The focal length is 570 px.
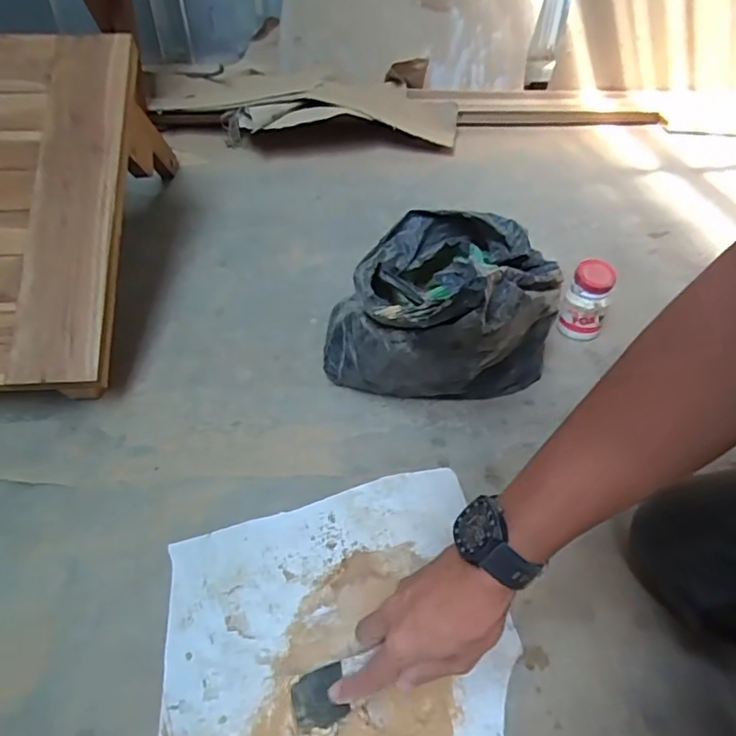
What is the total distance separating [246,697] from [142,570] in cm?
16.5

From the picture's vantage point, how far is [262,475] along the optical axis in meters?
0.628

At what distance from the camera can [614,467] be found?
13.05 inches

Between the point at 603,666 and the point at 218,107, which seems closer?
the point at 603,666

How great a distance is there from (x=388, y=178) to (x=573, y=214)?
38.8cm

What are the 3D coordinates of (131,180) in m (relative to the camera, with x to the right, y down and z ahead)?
(-0.466, -0.368, 1.117)

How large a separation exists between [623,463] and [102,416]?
58.4 centimetres

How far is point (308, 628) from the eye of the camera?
0.496 m

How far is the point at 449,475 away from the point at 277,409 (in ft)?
0.754

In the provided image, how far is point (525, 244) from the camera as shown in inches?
26.19

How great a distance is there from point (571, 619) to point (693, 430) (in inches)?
10.78

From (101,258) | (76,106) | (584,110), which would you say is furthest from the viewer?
(584,110)

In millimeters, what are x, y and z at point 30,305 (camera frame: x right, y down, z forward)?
(-397, -74, 666)

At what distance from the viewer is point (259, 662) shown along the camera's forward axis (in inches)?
18.75

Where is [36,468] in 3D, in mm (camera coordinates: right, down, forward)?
(-364, 110, 623)

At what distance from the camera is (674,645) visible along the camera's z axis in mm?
495

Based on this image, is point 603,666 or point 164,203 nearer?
point 603,666

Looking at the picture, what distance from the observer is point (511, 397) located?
0.720 m

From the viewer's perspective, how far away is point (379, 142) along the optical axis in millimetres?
1264

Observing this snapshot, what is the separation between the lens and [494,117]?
140.6cm

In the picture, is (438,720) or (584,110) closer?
(438,720)

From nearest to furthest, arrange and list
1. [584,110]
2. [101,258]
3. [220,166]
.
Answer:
[101,258], [220,166], [584,110]

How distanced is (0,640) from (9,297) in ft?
1.246
